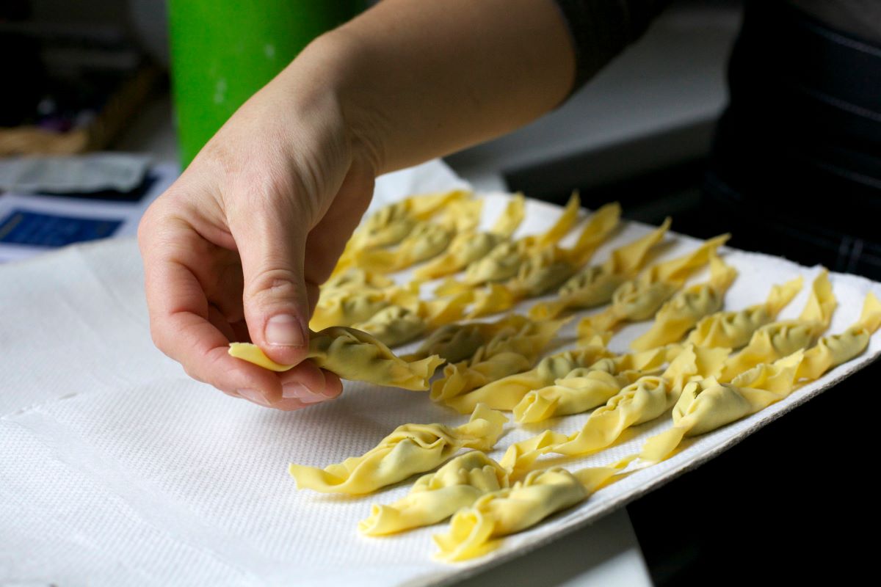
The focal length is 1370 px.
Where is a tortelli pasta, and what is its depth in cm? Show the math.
Position in the image: (622, 410)
Opposite edges: (507, 468), (727, 350)
Size in pixels = sqrt((727 - 507)^2 + (468 - 350)^2) = 250 px
True size ≈ 8.3 cm
Distance from the camera = focal length * true size / size in pixels = 1370 * 8.3 / 250 = 45.5 cm
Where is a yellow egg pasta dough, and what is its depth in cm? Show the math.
Position in the image: (401, 455)
Opposite edges: (298, 486), (506, 420)
Size in pixels = sqrt((506 - 298)^2 + (486 - 420)^2) = 218 px
True size ≈ 6.9 cm
Distance from the camera = focal length * true size / size in pixels = 1370 * 6.9 / 218 = 43.4 cm
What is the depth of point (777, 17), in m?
0.589
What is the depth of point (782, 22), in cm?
58.6
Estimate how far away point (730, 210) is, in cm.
65.3
